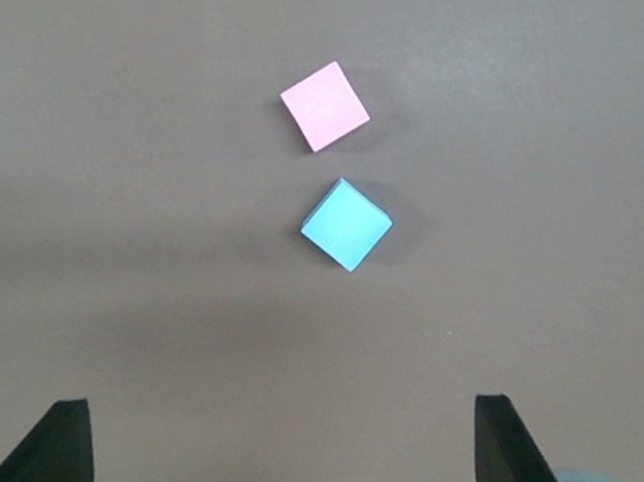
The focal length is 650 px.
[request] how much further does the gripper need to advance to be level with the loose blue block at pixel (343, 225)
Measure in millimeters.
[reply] About 429 mm
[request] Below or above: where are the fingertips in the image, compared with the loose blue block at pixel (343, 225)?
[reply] Below
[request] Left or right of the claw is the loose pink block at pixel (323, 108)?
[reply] Right
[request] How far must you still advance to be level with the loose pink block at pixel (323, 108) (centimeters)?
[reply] About 43.5 cm
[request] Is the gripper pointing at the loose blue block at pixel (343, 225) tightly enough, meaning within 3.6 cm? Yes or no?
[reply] No
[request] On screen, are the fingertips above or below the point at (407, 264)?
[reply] Below
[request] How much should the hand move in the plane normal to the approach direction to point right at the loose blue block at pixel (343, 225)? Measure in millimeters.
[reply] Right 30 mm, down 39 mm
